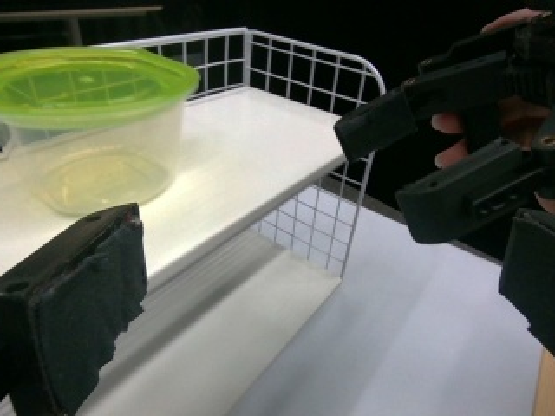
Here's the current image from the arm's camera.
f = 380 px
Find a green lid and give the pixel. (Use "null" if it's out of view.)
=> (71,80)
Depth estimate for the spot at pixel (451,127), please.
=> The spot at pixel (451,127) sits about 19.6cm away.
